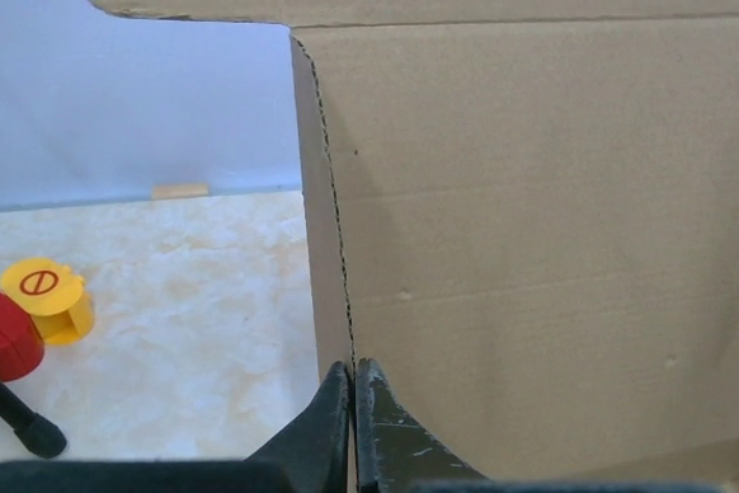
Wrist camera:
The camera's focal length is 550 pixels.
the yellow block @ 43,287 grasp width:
3.8 centimeters
